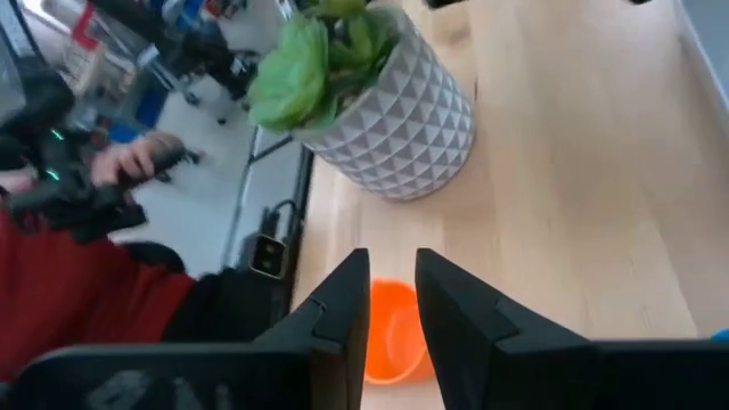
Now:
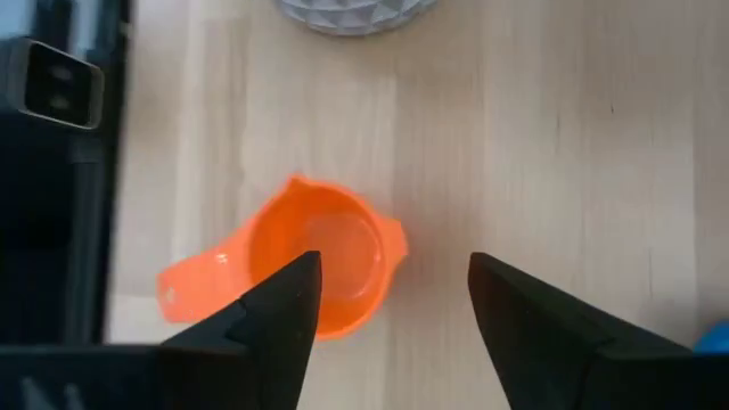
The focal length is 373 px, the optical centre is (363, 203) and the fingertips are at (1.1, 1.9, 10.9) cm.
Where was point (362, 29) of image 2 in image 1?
[416, 193]
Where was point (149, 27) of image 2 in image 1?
[313, 219]
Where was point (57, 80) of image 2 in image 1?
[268, 252]
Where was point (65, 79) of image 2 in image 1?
[271, 251]
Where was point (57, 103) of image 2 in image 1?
[266, 264]
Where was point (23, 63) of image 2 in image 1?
[254, 245]
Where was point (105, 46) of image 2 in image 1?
[290, 233]
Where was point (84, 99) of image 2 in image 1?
[279, 262]
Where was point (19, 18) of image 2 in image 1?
[257, 225]
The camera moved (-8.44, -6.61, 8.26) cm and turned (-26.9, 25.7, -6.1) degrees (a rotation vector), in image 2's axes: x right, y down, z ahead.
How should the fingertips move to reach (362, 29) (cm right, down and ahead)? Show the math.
In image 1: (416, 193)
Lens distortion: small
Corrected for the turn = (416, 193) rotated by (26.9, -25.7, 6.1) degrees = (249, -10)
Parallax in x = 249 − 362 = -113 px
Pixels from centre = 249 − 363 = -114 px
Depth = (focal length × move right − pixels from centre × move ahead) / parallax = (373 × (-8.44) − (-114) × 8.26) / (-113) = (-3148.12 − (-941.64)) / (-113) = -2206.48 / (-113) = 19.5 cm
Right of the camera ≈ 0.0 cm
Down from the camera ≈ -9.3 cm
From the fingertips = (right, down, depth) − fingertips = (0.0, -9.3, 19.5) − (1.1, 1.9, 10.9) = (-1.1, -11.2, 8.6) cm
Is that point where the fingertips would close? no
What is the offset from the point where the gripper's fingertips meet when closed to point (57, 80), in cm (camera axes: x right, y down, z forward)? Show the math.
In image 1: (268, 252)
Lens distortion: small
Corrected for the turn = (268, 252) rotated by (26.9, -25.7, 6.1) degrees = (36, 30)
Parallax in y = 30 − 80 = -50 px
Pixels from centre = 30 − 203 = -173 px
Depth = (focal length × move down − pixels from centre × move ahead) / parallax = (373 × (-6.61) − (-173) × 8.26) / (-50) = (-2465.53 − (-1428.98)) / (-50) = -1036.55 / (-50) = 20.7 cm
Right of the camera ≈ -17.2 cm
Down from the camera ≈ -7.0 cm
From the fingertips = (right, down, depth) − fingertips = (-17.2, -7.0, 20.7) − (1.1, 1.9, 10.9) = (-18.3, -8.9, 9.8) cm
Is that point where the fingertips would close? no
